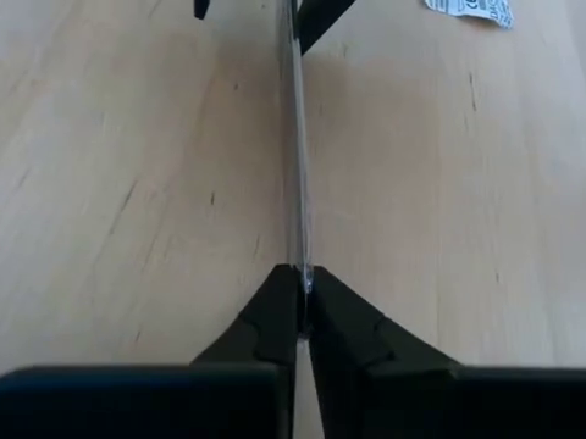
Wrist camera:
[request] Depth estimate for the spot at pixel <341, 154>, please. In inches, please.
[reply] 5.7 inches
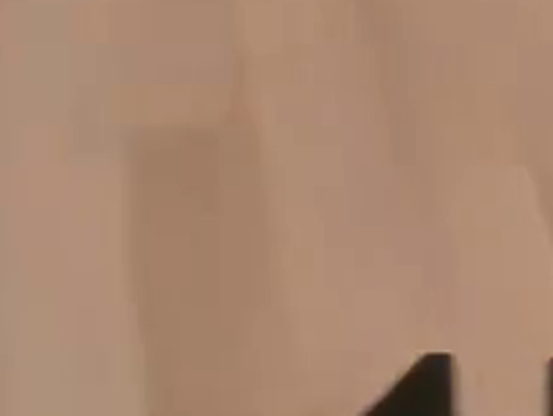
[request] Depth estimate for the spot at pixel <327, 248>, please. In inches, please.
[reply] 11.2 inches
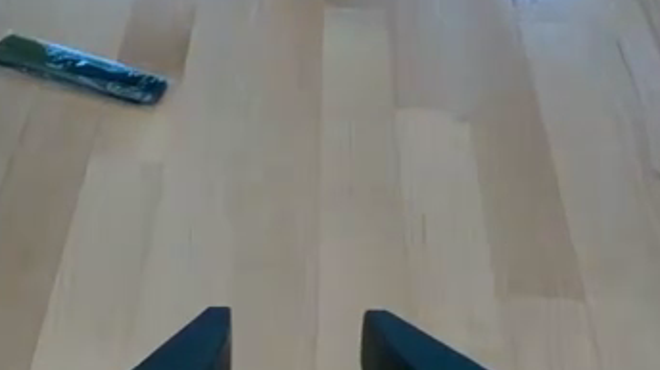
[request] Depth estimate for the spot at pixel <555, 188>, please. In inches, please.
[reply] 15.4 inches
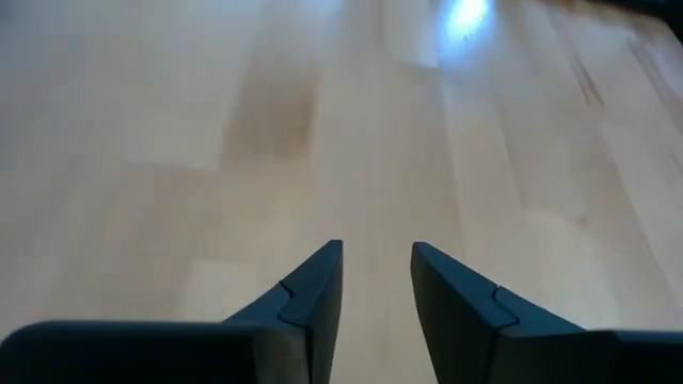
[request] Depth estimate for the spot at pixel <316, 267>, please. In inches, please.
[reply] 3.3 inches
